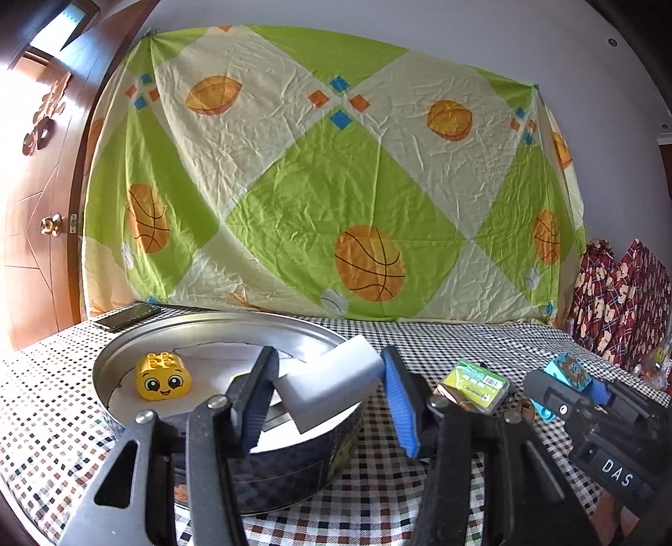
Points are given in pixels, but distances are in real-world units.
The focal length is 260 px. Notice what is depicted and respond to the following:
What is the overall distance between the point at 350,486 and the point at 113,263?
70.0cm

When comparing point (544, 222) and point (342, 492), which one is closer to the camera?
point (342, 492)

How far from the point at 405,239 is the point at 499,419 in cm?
49.0

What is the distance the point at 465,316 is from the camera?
573mm

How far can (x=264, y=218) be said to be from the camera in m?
0.494

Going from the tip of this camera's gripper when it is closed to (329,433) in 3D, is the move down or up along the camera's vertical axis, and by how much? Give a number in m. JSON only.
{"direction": "down", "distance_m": 0.051}

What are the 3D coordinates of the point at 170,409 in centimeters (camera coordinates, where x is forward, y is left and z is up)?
(19.9, 15.7, -12.2)

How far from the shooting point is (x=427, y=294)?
552mm

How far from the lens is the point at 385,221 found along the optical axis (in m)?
0.509

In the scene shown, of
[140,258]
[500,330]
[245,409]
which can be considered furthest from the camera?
[500,330]

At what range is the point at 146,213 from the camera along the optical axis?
46.0cm

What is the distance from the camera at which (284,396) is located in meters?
0.098

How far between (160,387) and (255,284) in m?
0.352

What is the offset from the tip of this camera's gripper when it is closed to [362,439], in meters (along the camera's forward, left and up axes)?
(0.078, -0.032, -0.107)

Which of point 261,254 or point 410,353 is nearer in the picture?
point 410,353

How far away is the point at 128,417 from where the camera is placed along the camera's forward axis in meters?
0.160

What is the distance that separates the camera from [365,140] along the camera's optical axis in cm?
47.4

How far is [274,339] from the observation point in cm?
35.1

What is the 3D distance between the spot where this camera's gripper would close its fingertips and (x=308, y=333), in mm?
201

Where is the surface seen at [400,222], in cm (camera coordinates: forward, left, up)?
(51.2, -15.2, 13.5)

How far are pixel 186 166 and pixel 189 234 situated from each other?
0.158 meters

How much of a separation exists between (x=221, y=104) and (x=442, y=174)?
524 millimetres

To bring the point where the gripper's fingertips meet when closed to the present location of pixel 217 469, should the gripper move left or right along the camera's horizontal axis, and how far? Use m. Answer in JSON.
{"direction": "left", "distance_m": 0.027}

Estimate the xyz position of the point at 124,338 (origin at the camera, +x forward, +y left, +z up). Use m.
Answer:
(0.217, 0.228, -0.058)

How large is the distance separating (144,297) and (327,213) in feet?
1.565

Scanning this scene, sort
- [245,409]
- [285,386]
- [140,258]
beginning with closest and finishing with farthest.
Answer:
1. [245,409]
2. [285,386]
3. [140,258]
